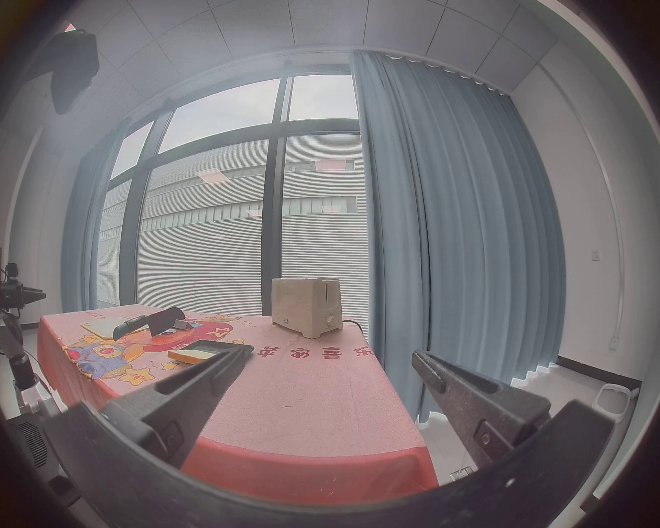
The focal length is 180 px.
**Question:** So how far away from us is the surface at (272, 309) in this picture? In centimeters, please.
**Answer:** 57.2 centimeters.

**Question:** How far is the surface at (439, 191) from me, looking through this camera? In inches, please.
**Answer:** 33.2 inches.

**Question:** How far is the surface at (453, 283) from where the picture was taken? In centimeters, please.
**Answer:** 81.8 centimeters.

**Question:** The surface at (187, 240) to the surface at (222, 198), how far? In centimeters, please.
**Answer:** 42.2 centimeters.

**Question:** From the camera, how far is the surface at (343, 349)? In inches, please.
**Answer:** 14.8 inches.

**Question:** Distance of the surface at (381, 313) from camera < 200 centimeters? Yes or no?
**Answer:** Yes.

